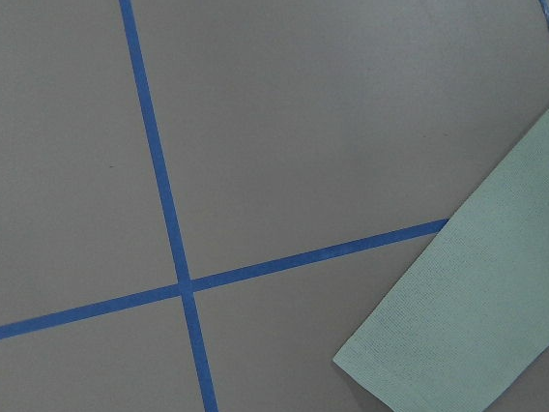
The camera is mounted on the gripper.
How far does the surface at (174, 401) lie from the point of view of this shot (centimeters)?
Its depth is about 35.0 cm.
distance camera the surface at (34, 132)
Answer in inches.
Estimated at 15.1 in.
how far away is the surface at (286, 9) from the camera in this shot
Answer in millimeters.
The camera is 426 mm from the surface at (286, 9).
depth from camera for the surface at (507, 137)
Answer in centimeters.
About 41.8 cm.
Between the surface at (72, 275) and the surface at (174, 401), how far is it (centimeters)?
My estimate is 13.0 cm.
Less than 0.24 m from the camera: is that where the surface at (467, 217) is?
No.
